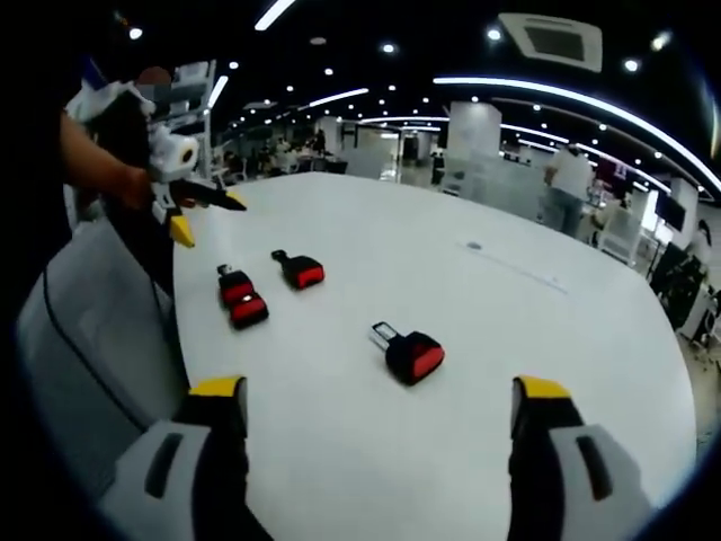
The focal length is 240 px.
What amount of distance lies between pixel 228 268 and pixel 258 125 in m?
6.35

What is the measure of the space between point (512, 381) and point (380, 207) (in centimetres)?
69.5

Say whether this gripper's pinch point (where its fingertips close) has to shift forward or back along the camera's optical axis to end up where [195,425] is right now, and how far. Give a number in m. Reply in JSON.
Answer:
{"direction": "back", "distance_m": 0.067}

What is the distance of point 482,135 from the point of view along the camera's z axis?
406.5 cm

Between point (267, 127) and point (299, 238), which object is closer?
point (299, 238)

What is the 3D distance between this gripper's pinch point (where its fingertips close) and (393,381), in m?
0.11

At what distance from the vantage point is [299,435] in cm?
16.4

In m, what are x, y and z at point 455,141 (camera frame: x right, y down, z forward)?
(1.962, -3.012, 4.434)

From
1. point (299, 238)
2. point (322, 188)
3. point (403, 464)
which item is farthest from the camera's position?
point (322, 188)

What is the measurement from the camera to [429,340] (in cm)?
23.2

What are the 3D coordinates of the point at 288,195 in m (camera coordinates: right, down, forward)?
(-0.348, -0.359, 0.971)

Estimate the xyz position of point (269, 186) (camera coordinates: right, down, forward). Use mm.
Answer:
(-560, -517, 1216)

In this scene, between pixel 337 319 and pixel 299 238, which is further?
pixel 299 238

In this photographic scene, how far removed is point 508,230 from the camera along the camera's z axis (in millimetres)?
706

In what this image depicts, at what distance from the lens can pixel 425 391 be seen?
0.692 ft

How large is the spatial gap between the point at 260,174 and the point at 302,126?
6.055 ft

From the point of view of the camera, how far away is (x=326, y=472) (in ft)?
0.45

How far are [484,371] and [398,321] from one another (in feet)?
0.42

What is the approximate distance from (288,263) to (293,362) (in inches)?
7.32

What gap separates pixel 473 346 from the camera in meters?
0.27

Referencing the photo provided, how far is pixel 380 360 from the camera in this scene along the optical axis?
247 millimetres

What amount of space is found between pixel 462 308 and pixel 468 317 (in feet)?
0.07

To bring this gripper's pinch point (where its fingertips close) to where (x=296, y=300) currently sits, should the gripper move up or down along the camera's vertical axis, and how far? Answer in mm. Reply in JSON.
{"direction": "up", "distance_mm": 28}

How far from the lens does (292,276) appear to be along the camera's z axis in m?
0.36

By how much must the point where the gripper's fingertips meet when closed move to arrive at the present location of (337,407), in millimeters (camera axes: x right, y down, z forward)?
(-32, 58, 68)

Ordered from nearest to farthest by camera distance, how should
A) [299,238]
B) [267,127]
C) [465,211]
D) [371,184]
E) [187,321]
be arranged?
[187,321]
[299,238]
[465,211]
[371,184]
[267,127]

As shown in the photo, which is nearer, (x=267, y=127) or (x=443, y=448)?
(x=443, y=448)
